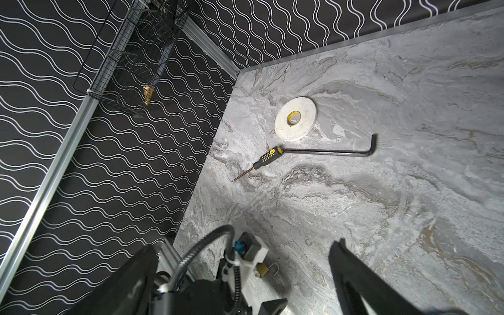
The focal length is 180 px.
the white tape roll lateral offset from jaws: Right by 149 millimetres
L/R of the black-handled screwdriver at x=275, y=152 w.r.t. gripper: Right
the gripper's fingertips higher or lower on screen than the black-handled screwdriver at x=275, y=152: Lower
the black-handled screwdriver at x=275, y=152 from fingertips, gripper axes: Right by 88 millimetres, down by 116 millimetres and forward by 344 millimetres
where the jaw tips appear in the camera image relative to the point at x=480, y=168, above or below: Below
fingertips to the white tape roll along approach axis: 403 millimetres
